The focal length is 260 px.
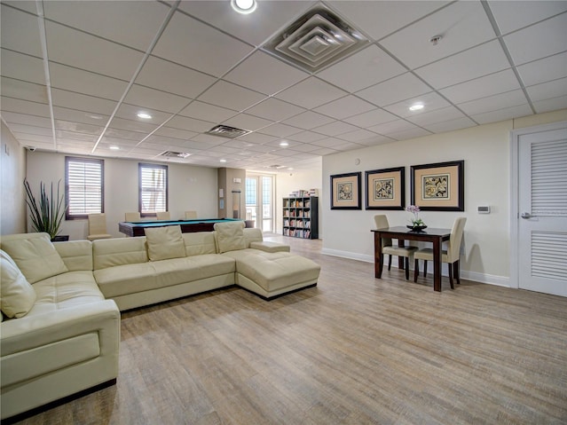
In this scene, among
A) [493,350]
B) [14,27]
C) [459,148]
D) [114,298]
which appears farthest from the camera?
[459,148]

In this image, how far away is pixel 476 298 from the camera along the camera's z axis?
3416 mm

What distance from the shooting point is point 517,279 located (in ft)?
12.5

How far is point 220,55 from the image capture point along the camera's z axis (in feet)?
7.17

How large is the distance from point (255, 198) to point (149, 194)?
426cm

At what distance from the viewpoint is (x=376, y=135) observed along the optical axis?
4685 millimetres

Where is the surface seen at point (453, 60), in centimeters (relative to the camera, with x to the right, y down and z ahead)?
(151, -135, 229)

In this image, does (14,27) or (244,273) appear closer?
(14,27)

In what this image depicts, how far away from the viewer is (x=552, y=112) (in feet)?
11.6

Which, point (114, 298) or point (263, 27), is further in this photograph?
point (114, 298)

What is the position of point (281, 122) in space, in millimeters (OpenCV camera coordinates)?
(-28, -1376, 3963)

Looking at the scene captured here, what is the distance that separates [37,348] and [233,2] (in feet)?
7.91

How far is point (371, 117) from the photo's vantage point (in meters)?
3.73

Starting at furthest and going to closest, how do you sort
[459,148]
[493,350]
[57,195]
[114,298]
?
[57,195]
[459,148]
[114,298]
[493,350]

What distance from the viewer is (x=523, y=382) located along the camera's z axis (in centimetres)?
182

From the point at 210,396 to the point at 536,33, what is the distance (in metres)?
3.49

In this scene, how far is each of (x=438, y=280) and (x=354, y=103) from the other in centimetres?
272

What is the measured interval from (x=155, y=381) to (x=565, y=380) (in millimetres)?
2930

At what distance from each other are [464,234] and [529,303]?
4.32ft

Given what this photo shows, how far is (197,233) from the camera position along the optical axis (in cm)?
428

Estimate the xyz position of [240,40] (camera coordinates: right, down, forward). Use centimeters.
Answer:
(-34, -133, 199)

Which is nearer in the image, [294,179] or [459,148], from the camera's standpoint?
[459,148]

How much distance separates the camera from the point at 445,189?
14.8 feet
